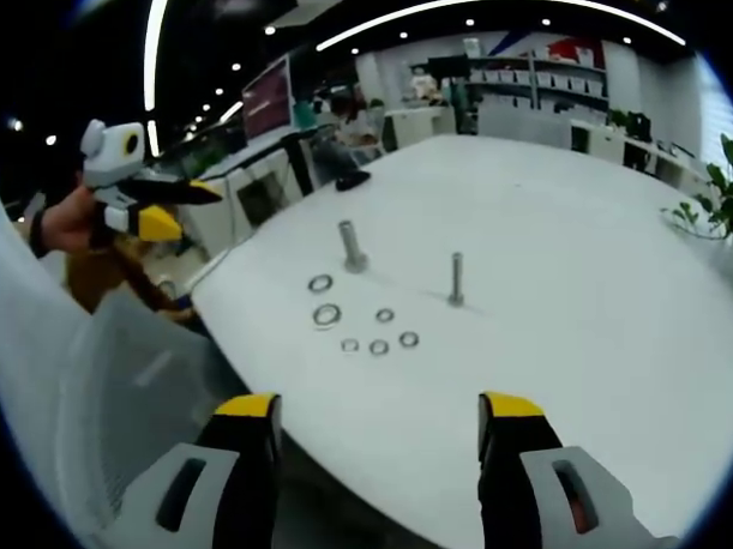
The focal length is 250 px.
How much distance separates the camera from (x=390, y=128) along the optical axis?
2.928m

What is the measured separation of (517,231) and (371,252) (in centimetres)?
22.8

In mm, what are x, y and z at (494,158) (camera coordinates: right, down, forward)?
(387, -355, 644)

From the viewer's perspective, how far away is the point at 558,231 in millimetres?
315

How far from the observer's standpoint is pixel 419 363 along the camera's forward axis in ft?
0.702

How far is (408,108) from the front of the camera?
131.50 inches

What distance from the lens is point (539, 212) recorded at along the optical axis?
1.205 feet

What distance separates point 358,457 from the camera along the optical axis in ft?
0.518

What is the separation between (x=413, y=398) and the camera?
189 millimetres

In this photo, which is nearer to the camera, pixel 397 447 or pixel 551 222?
pixel 397 447

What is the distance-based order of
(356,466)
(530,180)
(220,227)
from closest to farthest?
(356,466), (530,180), (220,227)

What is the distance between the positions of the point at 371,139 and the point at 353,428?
2234mm

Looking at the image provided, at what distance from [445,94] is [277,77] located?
10.781 ft

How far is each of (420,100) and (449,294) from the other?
4005 millimetres

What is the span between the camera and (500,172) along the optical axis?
21.54 inches

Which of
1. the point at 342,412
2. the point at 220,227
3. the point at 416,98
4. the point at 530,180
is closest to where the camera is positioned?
the point at 342,412

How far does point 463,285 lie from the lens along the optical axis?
27.6 centimetres

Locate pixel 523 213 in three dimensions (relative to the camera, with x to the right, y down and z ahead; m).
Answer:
(0.271, -0.107, 0.371)

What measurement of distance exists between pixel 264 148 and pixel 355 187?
0.874 ft

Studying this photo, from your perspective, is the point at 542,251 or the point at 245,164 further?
the point at 245,164

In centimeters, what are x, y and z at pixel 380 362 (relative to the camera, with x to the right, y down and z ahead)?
(1.3, 8.1, 22.4)

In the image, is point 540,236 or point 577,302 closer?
point 577,302

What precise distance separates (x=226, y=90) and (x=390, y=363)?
5.004 metres
